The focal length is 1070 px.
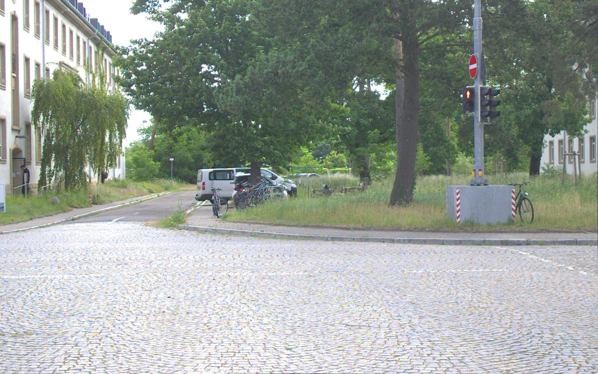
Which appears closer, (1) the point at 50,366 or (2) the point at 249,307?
(1) the point at 50,366

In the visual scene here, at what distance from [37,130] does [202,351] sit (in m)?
49.6

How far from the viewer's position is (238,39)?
142ft

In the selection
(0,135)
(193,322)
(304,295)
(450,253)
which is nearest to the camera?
(193,322)

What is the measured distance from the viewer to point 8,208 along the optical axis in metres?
36.1

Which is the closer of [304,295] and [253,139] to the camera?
[304,295]

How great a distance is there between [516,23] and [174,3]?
2314cm

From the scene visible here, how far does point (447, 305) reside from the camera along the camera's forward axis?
40.4 feet

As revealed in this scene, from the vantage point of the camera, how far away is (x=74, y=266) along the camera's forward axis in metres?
17.3

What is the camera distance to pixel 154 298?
13020mm

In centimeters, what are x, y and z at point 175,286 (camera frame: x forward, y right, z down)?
(1421, -162, 137)

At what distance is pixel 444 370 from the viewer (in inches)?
325

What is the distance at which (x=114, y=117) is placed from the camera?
5491cm

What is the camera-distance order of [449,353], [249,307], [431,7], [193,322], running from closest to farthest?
[449,353] → [193,322] → [249,307] → [431,7]

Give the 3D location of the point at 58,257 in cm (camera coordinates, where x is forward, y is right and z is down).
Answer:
(1941, -434, 133)

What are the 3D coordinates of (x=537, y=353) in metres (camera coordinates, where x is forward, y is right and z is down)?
(9.05, 2.03, 1.43)

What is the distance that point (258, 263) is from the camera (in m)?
17.8

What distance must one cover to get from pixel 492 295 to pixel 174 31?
37994mm

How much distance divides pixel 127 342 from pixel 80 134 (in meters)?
48.5

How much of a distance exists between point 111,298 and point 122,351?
157 inches

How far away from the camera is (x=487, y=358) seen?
8.73m

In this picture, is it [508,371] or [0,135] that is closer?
[508,371]

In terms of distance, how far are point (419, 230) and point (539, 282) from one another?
11180mm
